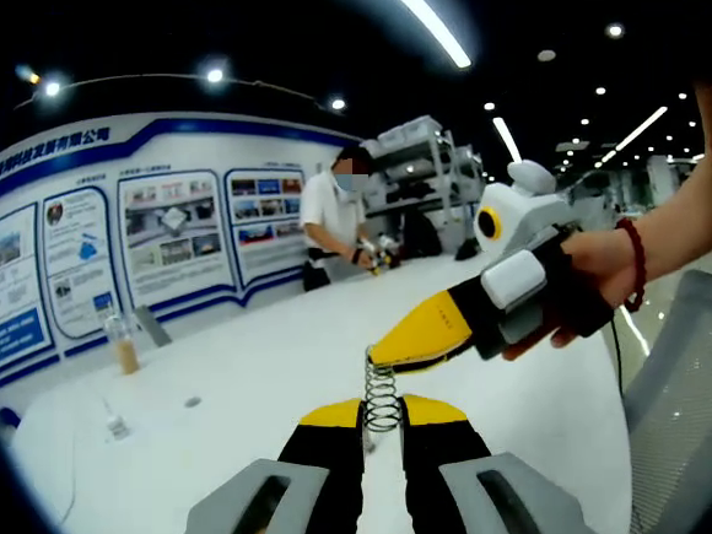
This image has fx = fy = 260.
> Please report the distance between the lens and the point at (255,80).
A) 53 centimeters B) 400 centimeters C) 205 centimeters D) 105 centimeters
C
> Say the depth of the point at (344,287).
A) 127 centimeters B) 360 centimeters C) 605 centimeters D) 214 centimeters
A
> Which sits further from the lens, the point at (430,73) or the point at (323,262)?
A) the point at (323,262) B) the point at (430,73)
B
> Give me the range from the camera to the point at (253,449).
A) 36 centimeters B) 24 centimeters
B
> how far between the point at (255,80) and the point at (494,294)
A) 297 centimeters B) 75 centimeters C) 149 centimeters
A
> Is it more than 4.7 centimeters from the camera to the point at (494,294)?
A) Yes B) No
A
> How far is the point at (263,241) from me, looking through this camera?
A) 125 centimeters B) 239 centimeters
B
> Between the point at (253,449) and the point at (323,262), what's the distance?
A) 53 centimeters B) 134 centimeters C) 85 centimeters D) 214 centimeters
B
